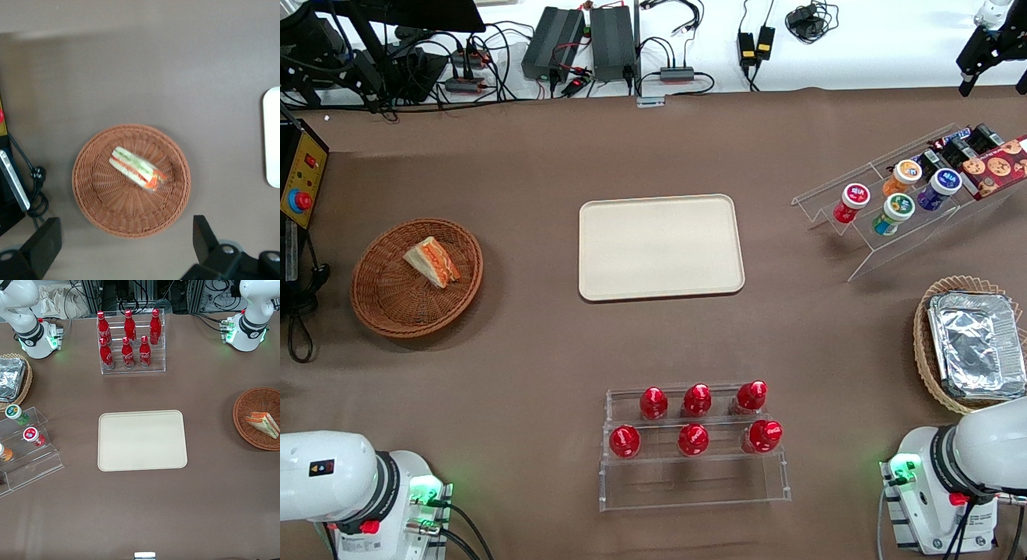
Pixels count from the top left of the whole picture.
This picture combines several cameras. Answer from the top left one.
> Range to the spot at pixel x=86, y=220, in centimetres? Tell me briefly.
The estimated depth of the spot at pixel x=86, y=220 from the camera is 64.2 centimetres.
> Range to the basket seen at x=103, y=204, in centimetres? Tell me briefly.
The estimated depth of the basket seen at x=103, y=204 from the camera is 61.6 centimetres.
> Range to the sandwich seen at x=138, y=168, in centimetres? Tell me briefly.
The estimated depth of the sandwich seen at x=138, y=168 from the camera is 50.2 centimetres.
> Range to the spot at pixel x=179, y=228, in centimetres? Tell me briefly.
The estimated depth of the spot at pixel x=179, y=228 from the camera is 62.7 centimetres.
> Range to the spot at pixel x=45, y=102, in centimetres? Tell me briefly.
The estimated depth of the spot at pixel x=45, y=102 from the camera is 61.2 centimetres.
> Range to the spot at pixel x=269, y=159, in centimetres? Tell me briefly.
The estimated depth of the spot at pixel x=269, y=159 from the camera is 58.3 centimetres.
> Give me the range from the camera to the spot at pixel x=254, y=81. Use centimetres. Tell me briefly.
The depth of the spot at pixel x=254, y=81 is 56.3 centimetres.
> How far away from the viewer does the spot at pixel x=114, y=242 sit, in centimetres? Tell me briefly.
The spot at pixel x=114, y=242 has a depth from the camera of 64.5 centimetres.
